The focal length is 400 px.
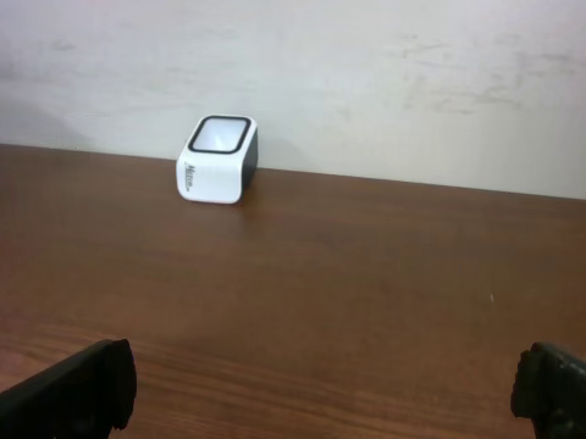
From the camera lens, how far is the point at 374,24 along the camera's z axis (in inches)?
20.44

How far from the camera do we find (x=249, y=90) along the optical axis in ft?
1.989

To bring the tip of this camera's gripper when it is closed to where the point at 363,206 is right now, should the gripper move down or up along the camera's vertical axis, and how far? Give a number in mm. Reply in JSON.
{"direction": "up", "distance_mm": 52}

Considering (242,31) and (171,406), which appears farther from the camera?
(242,31)

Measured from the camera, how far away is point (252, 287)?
1.288 feet

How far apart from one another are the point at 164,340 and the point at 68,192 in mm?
358

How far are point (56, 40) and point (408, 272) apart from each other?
0.645 meters

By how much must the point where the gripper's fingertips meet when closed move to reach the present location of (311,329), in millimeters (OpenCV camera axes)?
(11, 60, 246)

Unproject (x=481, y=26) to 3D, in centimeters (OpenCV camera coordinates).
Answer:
(24.1, -24.7, 48.7)

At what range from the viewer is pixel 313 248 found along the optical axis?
45.3 cm

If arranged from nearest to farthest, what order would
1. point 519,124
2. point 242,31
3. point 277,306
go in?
point 277,306
point 519,124
point 242,31

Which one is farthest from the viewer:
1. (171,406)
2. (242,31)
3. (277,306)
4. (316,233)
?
(242,31)

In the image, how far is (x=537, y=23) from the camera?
0.470 metres

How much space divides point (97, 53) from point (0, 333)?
468 mm

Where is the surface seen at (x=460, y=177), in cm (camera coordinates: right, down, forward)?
(25.6, -6.4, 58.7)

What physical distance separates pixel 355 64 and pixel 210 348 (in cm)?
42.1

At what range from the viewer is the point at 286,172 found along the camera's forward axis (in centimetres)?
64.6

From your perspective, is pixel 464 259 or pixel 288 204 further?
pixel 288 204

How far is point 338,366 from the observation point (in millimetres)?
306

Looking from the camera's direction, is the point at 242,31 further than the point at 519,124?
Yes

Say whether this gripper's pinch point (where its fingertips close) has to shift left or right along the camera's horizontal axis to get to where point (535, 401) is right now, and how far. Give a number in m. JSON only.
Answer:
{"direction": "right", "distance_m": 0.048}

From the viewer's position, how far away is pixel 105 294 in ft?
1.266

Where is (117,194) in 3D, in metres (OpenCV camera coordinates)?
(-0.247, -0.035, 0.576)

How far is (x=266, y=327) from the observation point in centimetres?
34.5

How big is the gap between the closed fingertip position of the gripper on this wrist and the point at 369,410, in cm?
20.8

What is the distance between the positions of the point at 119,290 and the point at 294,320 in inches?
6.86

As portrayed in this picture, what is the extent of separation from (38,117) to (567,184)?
0.878m
